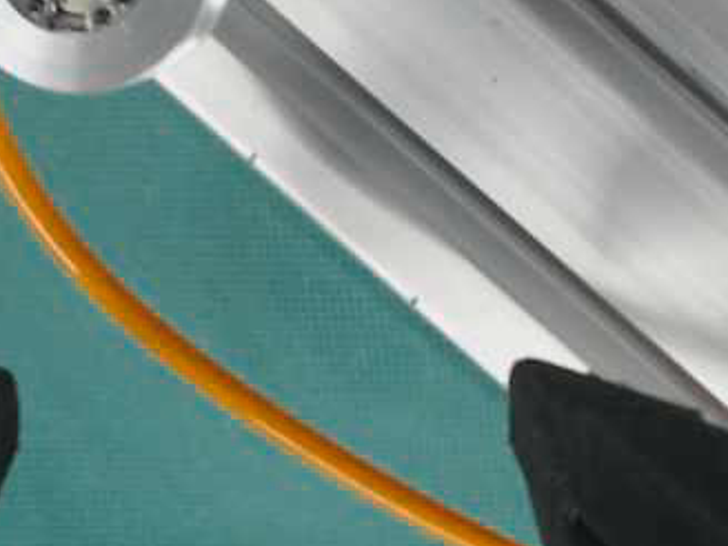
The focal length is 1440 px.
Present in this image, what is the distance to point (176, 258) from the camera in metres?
0.24

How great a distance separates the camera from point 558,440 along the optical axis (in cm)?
13.3

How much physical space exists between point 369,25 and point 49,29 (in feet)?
0.18

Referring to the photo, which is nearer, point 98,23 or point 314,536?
point 98,23

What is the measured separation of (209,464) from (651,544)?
5.93 inches

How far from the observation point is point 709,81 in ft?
0.66

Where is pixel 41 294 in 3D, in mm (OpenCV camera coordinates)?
(-56, 4, 248)

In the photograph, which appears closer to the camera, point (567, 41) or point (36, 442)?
point (567, 41)

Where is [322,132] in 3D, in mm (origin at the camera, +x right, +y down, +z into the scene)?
(-6, -20, 206)

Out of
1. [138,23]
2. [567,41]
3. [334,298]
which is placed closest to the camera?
[138,23]

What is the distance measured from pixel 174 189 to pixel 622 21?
0.264 ft

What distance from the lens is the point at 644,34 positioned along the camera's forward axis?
200 millimetres

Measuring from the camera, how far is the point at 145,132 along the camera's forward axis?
239mm

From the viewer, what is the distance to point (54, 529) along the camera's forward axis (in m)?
0.26

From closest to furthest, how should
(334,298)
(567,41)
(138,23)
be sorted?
(138,23)
(567,41)
(334,298)

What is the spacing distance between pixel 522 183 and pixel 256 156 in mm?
38

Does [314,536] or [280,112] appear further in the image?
[314,536]

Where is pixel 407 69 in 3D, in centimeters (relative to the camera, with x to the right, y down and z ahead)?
(0.6, -2.8, 20.2)

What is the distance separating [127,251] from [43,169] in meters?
0.02

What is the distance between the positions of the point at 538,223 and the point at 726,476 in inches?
4.09

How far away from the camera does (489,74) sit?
202mm

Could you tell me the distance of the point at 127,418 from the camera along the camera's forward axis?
0.25 meters

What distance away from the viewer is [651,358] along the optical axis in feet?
0.68
